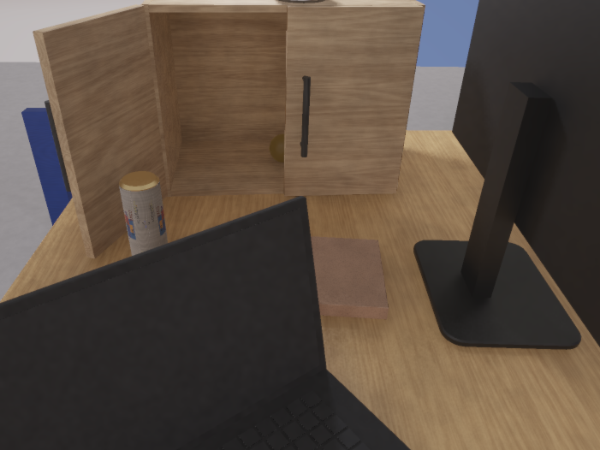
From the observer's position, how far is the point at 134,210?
2.165 ft

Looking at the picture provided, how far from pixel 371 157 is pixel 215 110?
0.372 metres

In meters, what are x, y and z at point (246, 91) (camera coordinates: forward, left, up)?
(1.043, 0.113, 0.277)

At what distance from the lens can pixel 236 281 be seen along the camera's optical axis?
0.457 meters

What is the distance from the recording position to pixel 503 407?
53.7 centimetres

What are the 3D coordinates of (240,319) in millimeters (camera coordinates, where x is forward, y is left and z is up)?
(469, 56, -89)

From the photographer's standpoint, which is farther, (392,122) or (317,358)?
(392,122)

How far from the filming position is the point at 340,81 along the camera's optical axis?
2.642 feet

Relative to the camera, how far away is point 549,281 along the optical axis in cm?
72.6

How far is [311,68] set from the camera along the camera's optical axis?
31.07 inches

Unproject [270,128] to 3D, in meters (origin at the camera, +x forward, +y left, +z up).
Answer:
(1.093, 0.064, 0.210)

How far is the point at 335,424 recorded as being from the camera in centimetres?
49.5

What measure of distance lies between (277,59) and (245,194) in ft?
0.994

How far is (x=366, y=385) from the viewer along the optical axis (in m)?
0.554

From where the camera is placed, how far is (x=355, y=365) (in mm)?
578

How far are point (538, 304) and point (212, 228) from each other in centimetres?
46.2

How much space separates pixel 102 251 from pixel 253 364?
36.7 centimetres

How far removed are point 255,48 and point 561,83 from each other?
63.2 cm

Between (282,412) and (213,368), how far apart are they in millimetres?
94
